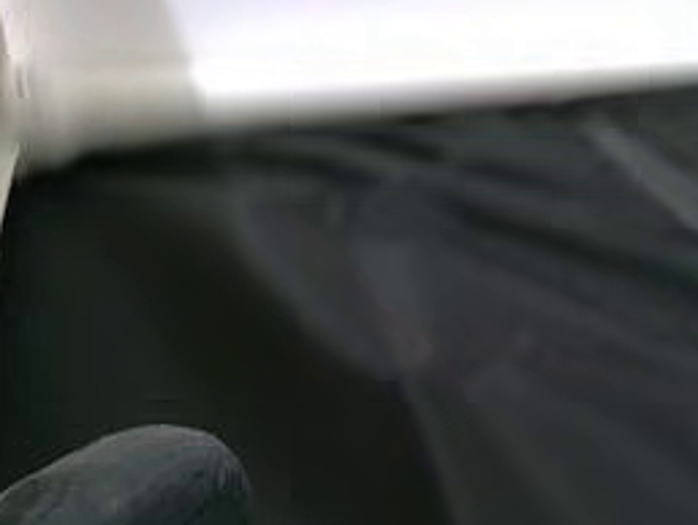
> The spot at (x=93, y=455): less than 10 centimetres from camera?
yes
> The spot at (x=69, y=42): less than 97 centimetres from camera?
yes
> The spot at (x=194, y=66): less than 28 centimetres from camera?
no
